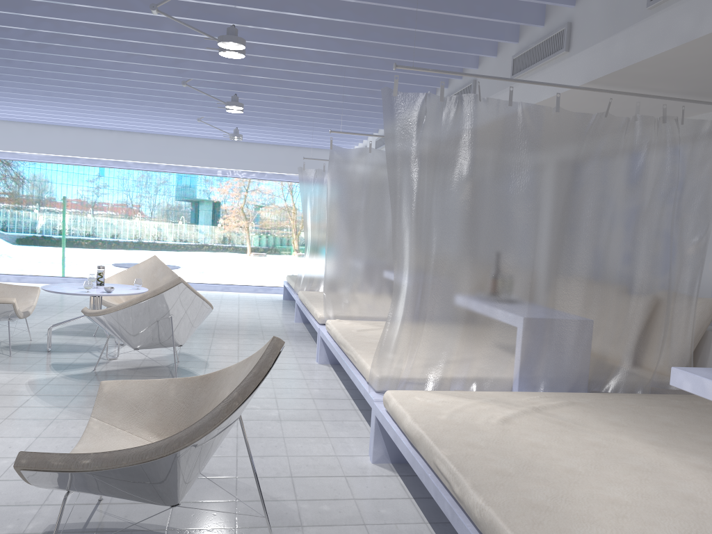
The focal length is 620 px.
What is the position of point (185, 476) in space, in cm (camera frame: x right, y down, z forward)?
(-54, 66, 195)

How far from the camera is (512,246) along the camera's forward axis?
319 cm

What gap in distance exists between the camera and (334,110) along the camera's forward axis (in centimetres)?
700

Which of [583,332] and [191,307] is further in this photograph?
[191,307]

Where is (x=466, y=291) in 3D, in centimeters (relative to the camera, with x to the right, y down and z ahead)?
(56, 13, 315)

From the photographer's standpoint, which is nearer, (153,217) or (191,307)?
(191,307)

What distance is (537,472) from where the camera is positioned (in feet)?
6.67

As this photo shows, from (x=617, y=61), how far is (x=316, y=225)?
15.8ft

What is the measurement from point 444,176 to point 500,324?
0.83m

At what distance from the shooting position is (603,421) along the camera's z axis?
266 centimetres

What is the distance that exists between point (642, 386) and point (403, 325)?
1384 mm

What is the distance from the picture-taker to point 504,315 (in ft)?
10.6

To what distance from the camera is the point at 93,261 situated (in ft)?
37.1

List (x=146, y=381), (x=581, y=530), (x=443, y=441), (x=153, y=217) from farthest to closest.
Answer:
(x=153, y=217) > (x=146, y=381) > (x=443, y=441) > (x=581, y=530)

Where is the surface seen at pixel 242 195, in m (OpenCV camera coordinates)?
(-2.16, -1.36, 11.73)

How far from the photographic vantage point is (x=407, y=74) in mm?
5353

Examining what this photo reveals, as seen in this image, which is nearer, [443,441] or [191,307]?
[443,441]

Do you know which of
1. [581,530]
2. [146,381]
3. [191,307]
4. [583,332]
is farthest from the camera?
[191,307]

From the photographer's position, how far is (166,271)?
6.36 meters

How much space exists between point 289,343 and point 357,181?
6.01 ft

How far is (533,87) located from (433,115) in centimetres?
107

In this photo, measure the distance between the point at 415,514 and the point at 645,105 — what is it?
2689 mm

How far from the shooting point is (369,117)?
7105 millimetres
